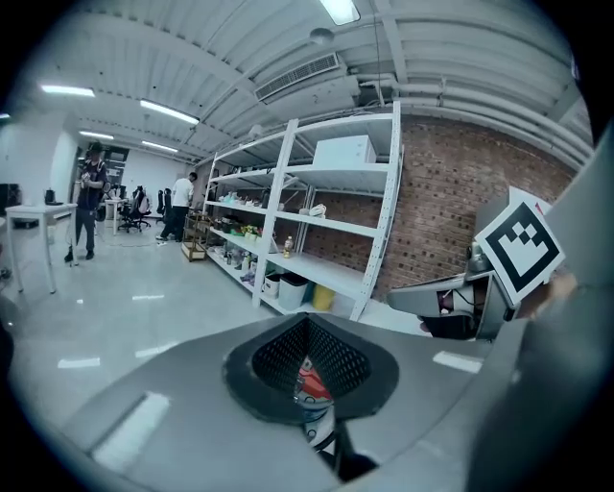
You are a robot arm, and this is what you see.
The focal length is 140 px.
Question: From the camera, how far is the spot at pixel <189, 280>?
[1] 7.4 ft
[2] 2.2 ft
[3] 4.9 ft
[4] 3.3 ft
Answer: [3]

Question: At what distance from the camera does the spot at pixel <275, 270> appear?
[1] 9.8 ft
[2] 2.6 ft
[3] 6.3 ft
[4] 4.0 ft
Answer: [3]

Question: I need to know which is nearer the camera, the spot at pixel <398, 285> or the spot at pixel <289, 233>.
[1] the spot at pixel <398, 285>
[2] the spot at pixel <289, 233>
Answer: [1]

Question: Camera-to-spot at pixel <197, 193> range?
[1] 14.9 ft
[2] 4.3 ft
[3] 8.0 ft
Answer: [1]

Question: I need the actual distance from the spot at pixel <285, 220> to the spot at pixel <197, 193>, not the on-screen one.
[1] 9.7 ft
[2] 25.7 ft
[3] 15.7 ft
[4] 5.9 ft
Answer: [3]

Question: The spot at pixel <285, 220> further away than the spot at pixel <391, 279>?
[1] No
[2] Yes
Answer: [2]

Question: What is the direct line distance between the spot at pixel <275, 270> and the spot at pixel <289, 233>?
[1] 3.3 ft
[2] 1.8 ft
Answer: [2]

